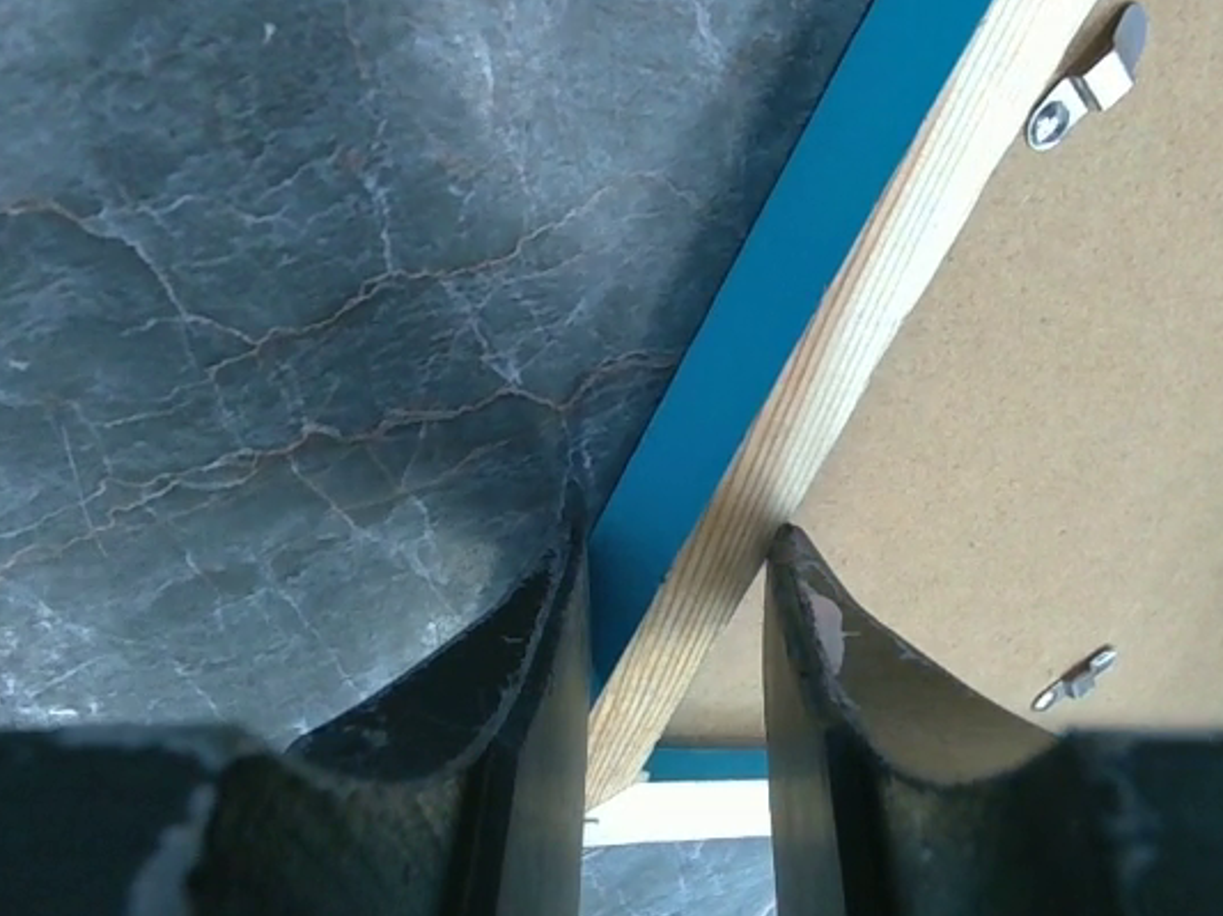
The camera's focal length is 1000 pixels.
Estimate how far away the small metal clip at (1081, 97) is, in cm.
13.3
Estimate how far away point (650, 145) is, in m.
0.123
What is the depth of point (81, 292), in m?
0.102
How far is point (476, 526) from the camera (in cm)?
14.1
